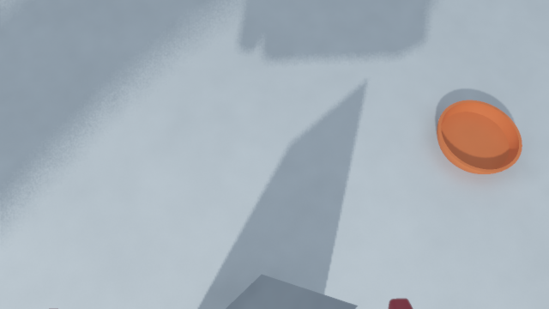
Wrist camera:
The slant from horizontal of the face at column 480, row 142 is 0 degrees.
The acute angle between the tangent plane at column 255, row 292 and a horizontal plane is 67 degrees.
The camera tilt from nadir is 28 degrees.
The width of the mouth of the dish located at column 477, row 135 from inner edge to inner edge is 0.05 metres.
